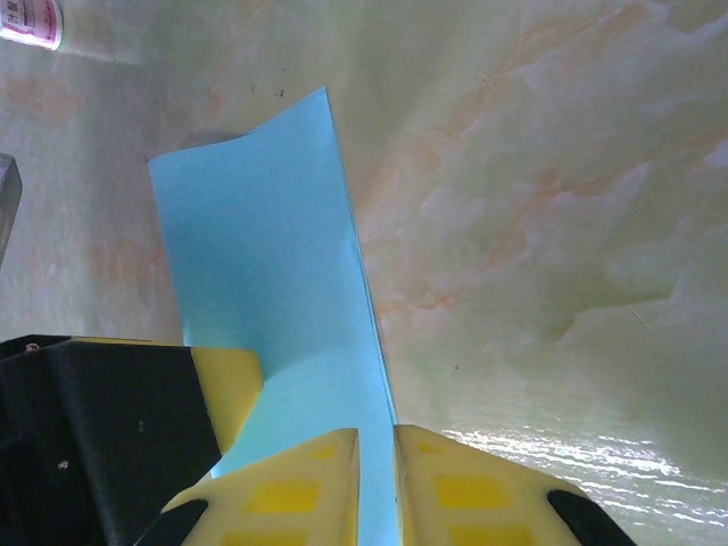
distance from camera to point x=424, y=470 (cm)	7
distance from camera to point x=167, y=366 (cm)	13
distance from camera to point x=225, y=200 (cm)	19
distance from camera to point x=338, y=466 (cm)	7
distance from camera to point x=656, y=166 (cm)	9
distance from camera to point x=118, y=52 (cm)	23
